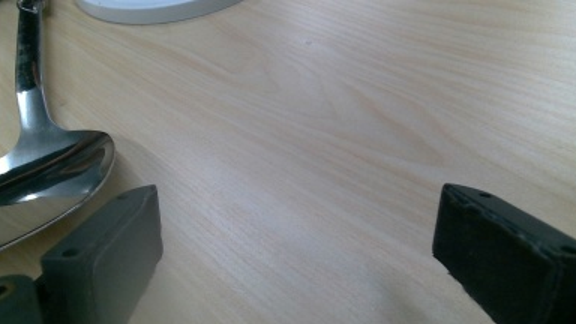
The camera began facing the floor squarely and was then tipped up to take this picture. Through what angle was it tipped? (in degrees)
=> 35
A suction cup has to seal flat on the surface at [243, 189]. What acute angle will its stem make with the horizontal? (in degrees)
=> 90
